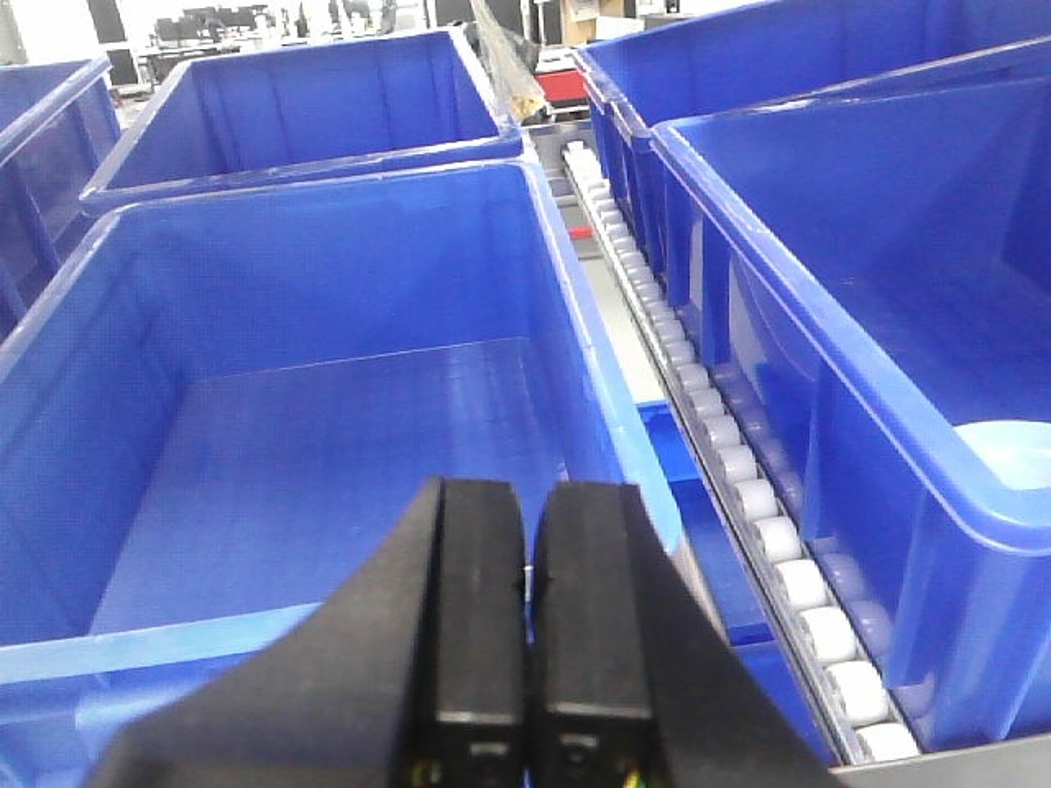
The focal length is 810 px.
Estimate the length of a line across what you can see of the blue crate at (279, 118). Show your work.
Physical span ~ 34.2 cm
Edge pixels: (122, 140), (491, 89)
Span in the image = sqrt((491 - 122)**2 + (140 - 89)**2) = 373 px
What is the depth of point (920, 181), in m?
0.70
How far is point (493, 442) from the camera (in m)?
0.59
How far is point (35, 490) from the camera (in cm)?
43.5
